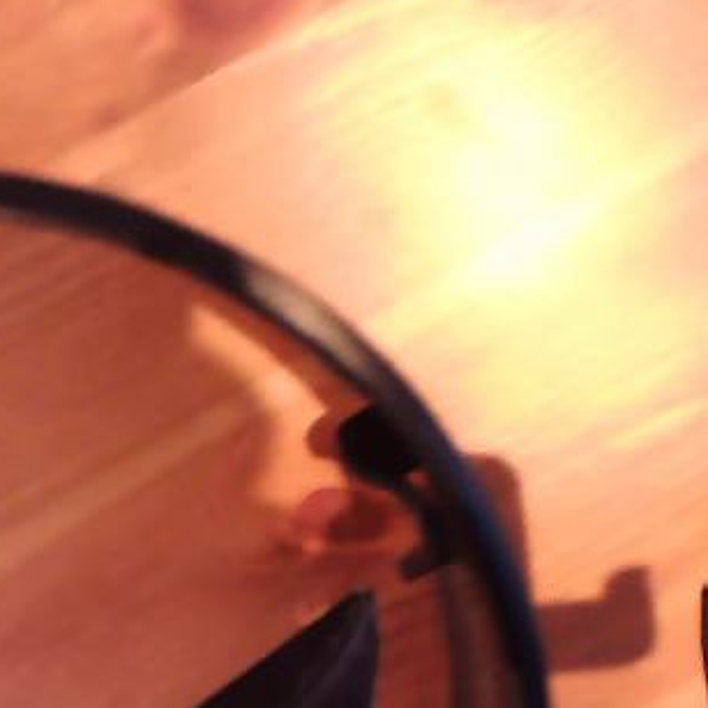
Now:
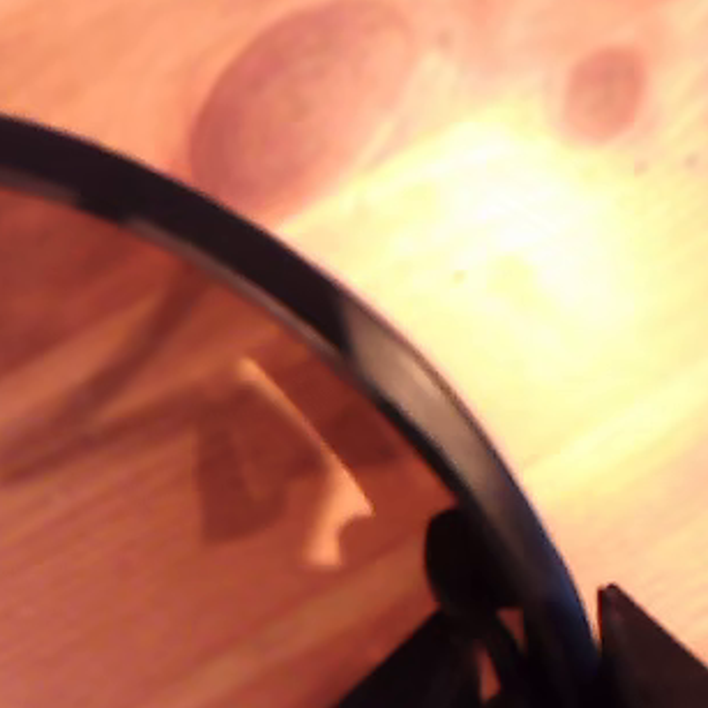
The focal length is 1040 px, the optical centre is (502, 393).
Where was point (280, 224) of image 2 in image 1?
[252, 54]
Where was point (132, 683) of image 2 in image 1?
[141, 431]
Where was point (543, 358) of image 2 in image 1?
[470, 171]
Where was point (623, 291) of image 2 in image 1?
[536, 116]
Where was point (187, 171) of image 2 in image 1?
[175, 7]
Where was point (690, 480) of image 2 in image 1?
[595, 277]
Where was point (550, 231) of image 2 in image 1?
[474, 64]
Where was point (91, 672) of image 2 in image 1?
[107, 420]
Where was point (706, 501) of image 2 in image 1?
[609, 295]
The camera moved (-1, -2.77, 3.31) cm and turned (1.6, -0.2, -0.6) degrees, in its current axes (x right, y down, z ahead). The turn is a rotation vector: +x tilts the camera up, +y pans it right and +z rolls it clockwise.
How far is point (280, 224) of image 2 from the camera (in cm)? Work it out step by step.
In image 1: (252, 54)
Lens distortion: small
Without the rotation = (252, 54) rotated by (-1.6, 0.2, 0.6) degrees = (261, 84)
Disparity in y = 84 - 224 = -140 px
Pixels from centre = 84 - 393 = -309 px
Depth = (focal length × move down - pixels from centre × move ahead) / disparity = (1040 × (-2.77) - (-309) × 3.31) / (-140) = (-2880.8 - (-1022.79)) / (-140) = -1858.01 / (-140) = 13.3 cm
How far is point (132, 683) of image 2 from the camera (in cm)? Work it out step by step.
In image 1: (141, 431)
Lens distortion: small
Without the rotation = (141, 431) rotated by (-1.6, 0.2, 0.6) degrees = (144, 456)
Disparity in y = 456 - 683 = -227 px
Pixels from centre = 456 - 393 = 63 px
Depth = (focal length × move down - pixels from centre × move ahead) / disparity = (1040 × (-2.77) - 63 × 3.31) / (-227) = (-2880.8 - 208.53) / (-227) = -3089.33 / (-227) = 13.6 cm
